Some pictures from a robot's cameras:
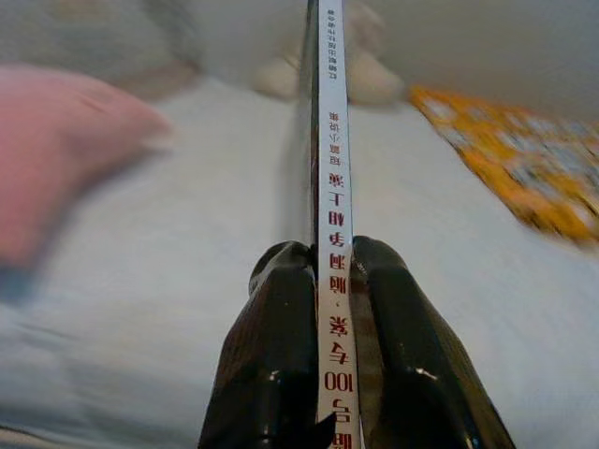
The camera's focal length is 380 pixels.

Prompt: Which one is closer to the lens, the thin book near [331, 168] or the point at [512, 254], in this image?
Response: the thin book near [331, 168]

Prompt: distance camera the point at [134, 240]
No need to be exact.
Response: 44 cm

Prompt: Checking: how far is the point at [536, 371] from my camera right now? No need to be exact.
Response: 35 cm

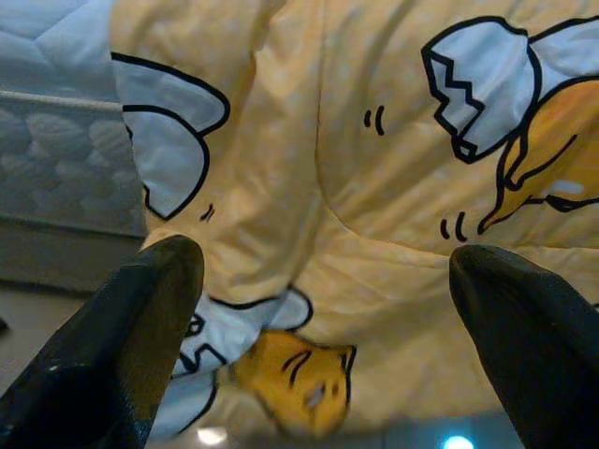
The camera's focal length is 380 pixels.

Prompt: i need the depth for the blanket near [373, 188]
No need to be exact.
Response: 37 cm

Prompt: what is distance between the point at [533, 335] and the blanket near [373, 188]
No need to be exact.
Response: 30 cm

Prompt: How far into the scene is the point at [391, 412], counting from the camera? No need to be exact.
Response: 40 cm

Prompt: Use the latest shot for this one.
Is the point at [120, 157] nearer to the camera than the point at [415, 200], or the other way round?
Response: the point at [415, 200]

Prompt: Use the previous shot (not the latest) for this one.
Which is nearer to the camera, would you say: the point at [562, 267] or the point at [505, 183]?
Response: the point at [562, 267]

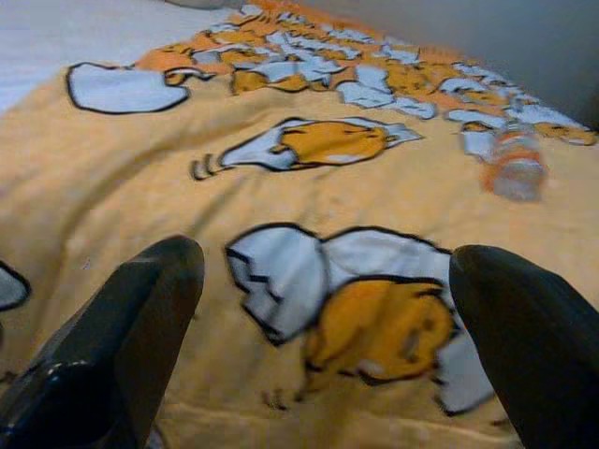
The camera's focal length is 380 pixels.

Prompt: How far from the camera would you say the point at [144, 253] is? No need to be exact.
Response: 9 cm

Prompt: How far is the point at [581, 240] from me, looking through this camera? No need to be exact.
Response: 41 cm

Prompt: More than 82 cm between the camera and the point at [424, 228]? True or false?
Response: false

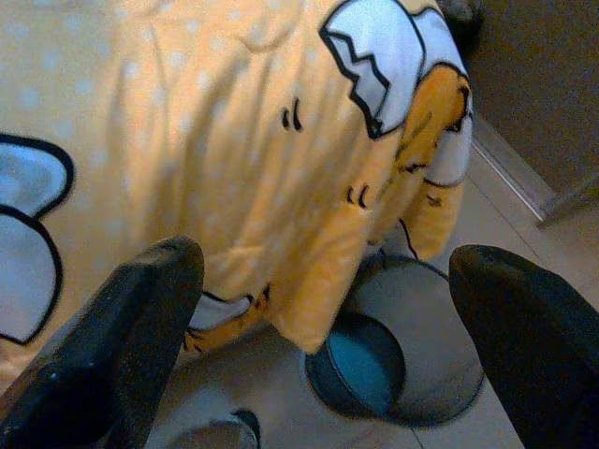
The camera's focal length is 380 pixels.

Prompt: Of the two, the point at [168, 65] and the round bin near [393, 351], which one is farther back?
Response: the round bin near [393, 351]

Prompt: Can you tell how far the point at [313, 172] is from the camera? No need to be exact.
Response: 31 cm

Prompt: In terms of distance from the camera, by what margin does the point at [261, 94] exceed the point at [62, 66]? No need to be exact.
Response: 5 cm

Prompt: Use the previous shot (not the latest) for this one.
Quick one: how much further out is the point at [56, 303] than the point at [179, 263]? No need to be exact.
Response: 25 cm

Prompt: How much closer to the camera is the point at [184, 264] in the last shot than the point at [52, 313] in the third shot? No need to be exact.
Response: 25 cm

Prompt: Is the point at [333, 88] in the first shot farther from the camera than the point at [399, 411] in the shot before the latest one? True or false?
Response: false

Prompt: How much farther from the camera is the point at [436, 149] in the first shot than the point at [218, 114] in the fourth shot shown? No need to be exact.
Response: 65 cm

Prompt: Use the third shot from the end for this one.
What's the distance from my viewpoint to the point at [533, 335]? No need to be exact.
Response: 7 cm

